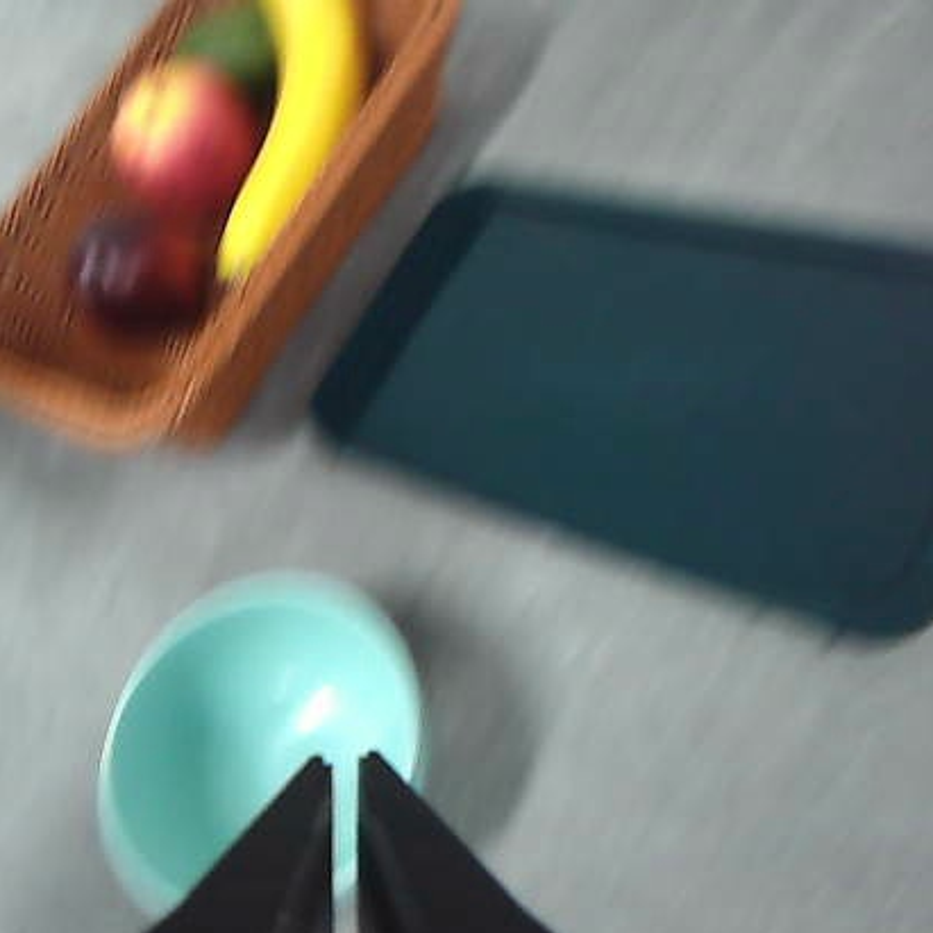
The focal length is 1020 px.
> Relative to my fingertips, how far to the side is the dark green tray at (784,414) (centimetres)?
Right 16.4 cm.
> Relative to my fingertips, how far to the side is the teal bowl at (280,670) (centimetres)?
Left 2.3 cm.
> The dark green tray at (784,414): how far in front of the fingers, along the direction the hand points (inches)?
Roughly 10.5 in.
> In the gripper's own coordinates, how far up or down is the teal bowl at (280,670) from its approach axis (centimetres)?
Down 11.3 cm.
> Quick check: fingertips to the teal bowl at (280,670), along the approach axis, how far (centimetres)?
Roughly 23.8 cm.
